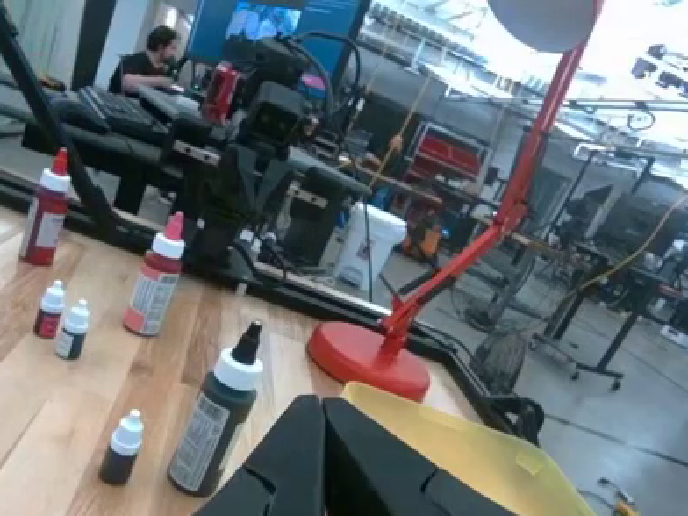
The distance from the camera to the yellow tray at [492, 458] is 472 millimetres.
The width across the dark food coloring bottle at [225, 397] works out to 31 millimetres.
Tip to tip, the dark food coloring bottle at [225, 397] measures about 118 millimetres.
